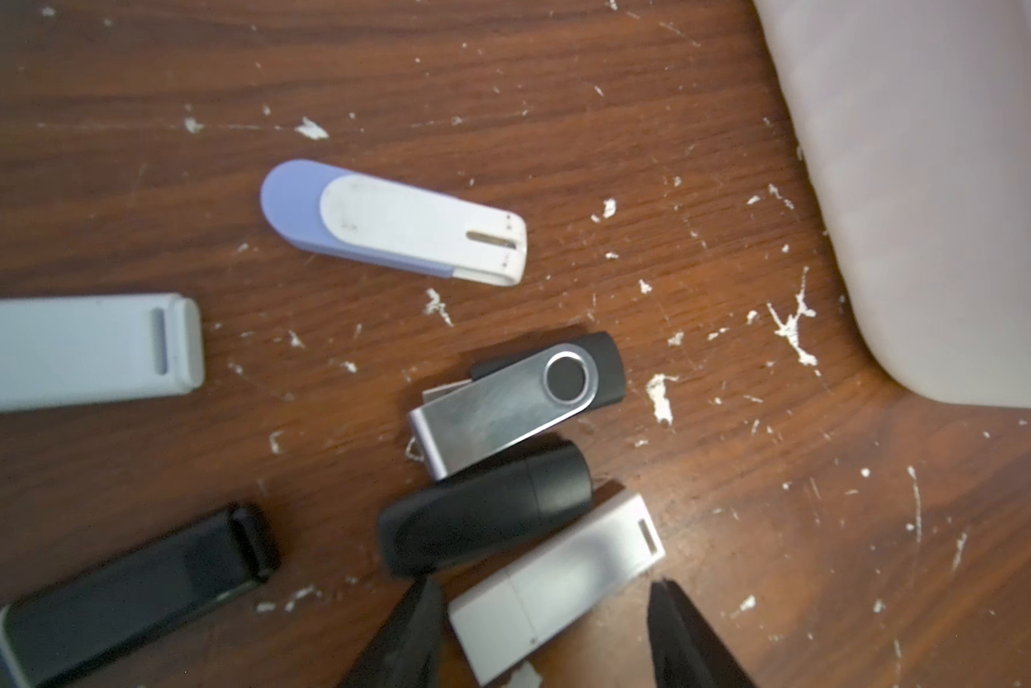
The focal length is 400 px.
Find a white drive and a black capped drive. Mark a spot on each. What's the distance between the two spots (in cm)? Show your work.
White drive: at (557, 579), depth ≈ 10.0 cm
Black capped drive: at (483, 519), depth ≈ 9.3 cm
Difference across the image ≈ 2.4 cm
Depth difference = 10.0 − 9.3 = 0.7 cm
Straight-line distance = √(difference across the image² + depth difference²) = √(2.4² + 0.7²) = 2.5 cm
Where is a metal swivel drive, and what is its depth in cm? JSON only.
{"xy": [515, 400], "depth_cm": 9.6}
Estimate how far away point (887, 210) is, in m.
0.120
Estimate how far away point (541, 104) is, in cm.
12.0
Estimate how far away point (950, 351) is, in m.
0.115
